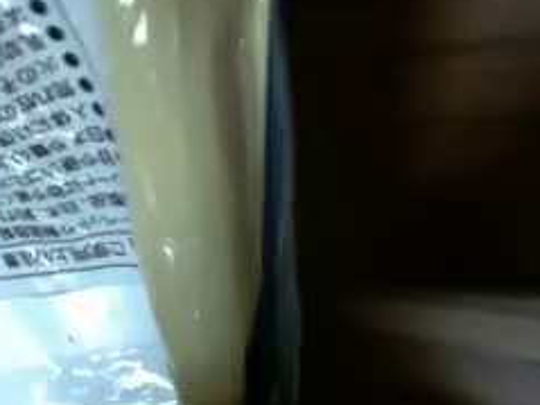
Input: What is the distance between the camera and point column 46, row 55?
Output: It's roughly 7.6 cm from the lens.
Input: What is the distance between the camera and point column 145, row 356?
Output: It's roughly 9.8 cm from the lens.
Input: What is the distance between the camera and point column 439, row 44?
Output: It's roughly 8.0 cm from the lens.
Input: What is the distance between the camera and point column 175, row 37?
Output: It's roughly 7.0 cm from the lens.
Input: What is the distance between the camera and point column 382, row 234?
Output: It's roughly 9.3 cm from the lens.
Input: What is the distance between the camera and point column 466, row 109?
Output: It's roughly 8.2 cm from the lens.
